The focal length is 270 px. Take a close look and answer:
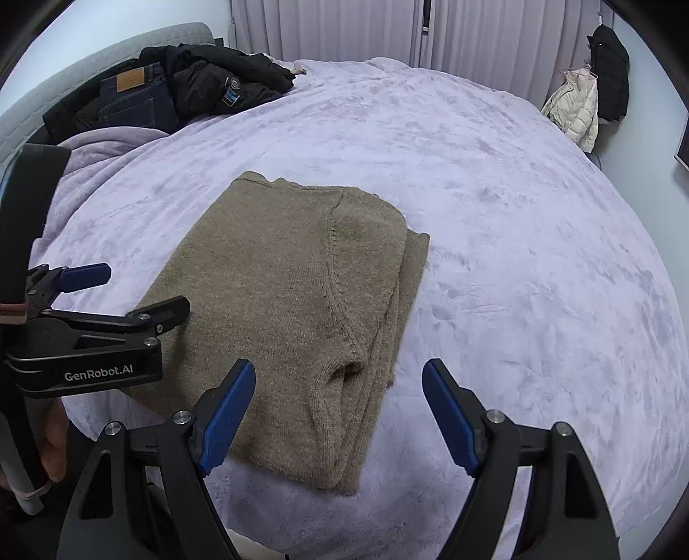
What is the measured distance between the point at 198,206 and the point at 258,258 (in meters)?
0.196

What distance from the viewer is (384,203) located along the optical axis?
0.257m

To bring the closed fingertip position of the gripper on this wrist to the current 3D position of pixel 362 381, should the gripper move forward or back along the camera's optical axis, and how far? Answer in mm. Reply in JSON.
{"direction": "forward", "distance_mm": 23}

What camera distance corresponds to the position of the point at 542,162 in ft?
1.242

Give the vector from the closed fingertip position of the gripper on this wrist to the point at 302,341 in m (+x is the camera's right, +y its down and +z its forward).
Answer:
(-0.022, -0.007, 0.031)

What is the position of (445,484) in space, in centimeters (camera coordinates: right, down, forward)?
(7.3, 12.8, 13.2)

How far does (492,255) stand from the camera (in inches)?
9.71

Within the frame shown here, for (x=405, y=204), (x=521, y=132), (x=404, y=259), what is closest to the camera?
(x=404, y=259)

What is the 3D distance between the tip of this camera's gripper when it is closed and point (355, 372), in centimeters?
2.9

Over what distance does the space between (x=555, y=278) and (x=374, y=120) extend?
1.469ft

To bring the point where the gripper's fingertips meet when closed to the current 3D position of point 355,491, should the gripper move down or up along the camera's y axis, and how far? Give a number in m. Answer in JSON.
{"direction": "down", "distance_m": 0.088}

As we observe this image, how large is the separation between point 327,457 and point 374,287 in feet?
0.368

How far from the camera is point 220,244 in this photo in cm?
21.5

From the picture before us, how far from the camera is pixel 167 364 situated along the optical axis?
15.4cm

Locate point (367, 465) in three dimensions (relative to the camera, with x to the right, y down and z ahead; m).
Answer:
(0.020, 0.112, 0.146)

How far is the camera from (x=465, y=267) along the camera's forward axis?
23.9cm

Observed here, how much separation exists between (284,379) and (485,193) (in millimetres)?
355

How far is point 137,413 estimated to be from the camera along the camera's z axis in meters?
0.157

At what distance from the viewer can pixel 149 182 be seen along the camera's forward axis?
0.373m

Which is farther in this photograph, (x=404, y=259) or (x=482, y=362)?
(x=404, y=259)

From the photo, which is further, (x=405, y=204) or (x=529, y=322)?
(x=405, y=204)

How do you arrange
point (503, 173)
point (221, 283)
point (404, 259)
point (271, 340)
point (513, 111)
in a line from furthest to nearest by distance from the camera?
1. point (513, 111)
2. point (503, 173)
3. point (404, 259)
4. point (221, 283)
5. point (271, 340)

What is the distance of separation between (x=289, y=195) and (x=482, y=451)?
287mm

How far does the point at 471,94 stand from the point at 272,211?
904mm

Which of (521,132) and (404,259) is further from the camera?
(521,132)

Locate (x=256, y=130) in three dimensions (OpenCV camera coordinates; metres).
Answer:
(-0.171, -0.344, 0.462)

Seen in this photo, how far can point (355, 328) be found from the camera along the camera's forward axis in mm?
156
